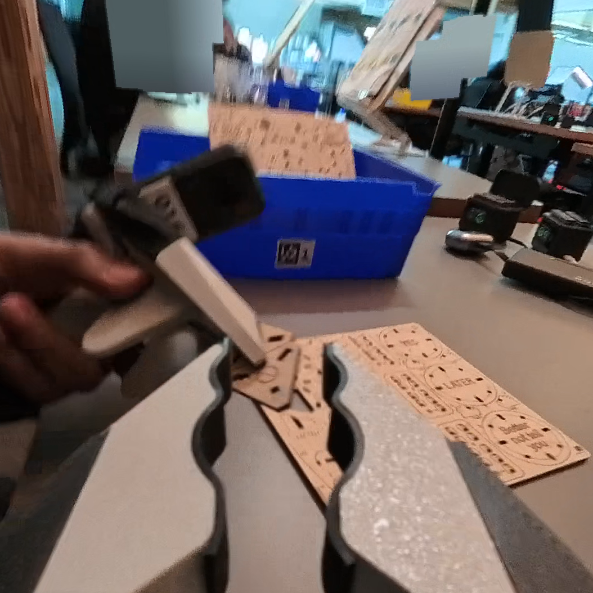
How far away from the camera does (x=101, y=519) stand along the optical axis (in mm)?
68

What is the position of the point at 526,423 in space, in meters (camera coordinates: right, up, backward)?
(0.158, -0.091, -0.306)

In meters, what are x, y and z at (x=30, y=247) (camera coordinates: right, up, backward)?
(-0.120, 0.018, -0.208)

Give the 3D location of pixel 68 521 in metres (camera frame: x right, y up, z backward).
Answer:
(-0.038, -0.037, -0.067)

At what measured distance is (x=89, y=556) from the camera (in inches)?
2.41

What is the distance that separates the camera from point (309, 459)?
0.245m

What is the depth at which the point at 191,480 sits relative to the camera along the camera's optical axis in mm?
77

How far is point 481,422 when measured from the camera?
300 millimetres

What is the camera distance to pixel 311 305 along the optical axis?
439mm

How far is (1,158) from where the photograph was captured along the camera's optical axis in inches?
66.62

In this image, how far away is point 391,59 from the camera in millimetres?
1223

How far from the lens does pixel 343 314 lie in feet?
1.421
